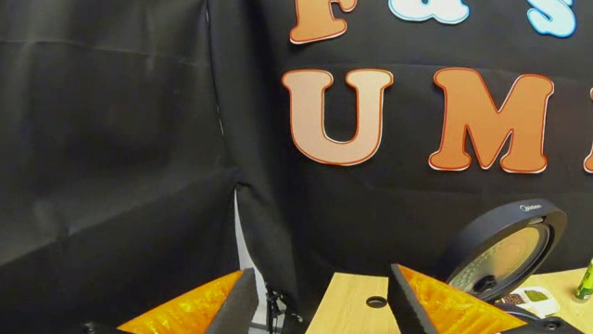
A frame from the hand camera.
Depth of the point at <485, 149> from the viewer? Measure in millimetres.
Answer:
approximately 691 mm
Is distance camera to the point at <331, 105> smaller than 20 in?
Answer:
nope
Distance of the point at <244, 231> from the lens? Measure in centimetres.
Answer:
approximately 107 cm
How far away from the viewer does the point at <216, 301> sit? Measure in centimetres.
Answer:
approximately 12 cm
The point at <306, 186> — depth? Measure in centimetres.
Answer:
approximately 98 cm
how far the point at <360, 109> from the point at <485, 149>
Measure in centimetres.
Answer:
approximately 38 cm
